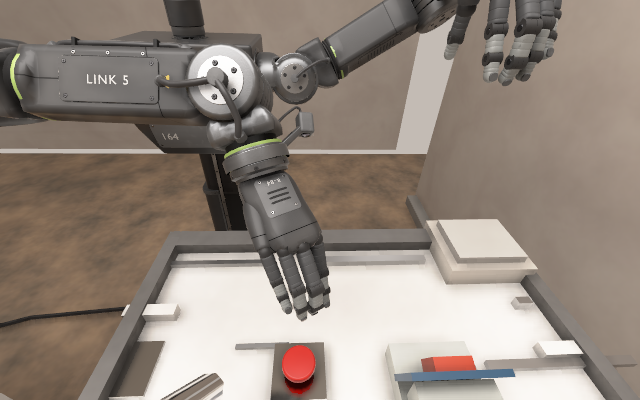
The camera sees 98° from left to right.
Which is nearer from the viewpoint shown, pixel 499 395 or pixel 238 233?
pixel 499 395

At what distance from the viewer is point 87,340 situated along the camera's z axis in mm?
1387

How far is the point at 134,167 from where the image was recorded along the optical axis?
2.701 metres

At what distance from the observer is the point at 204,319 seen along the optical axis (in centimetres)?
57.1

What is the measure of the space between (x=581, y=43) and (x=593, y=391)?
1.037m

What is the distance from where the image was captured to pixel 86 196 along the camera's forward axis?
231.7cm

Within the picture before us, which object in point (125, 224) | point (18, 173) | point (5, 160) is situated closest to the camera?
point (125, 224)

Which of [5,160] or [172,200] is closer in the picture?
[172,200]

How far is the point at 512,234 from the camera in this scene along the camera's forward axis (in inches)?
48.92

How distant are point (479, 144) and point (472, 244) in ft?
3.352

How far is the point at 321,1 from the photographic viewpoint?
2.295 metres

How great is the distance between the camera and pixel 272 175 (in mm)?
269

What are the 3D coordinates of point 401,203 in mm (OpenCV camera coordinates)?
(685, 29, 2350)

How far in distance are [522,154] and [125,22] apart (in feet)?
9.869

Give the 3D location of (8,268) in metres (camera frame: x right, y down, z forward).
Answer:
(-1.917, 0.421, 1.720)

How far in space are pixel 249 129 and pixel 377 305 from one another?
19.57 inches

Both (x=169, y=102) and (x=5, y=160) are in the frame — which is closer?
(x=169, y=102)

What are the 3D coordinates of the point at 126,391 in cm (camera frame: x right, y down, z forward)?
(-32.0, 31.7, 46.2)

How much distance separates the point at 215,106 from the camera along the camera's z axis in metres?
0.246

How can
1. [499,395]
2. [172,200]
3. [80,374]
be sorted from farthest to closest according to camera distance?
[172,200], [80,374], [499,395]

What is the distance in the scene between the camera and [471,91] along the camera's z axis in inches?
60.70

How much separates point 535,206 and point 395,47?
1.994m

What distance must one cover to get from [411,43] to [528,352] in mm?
2637
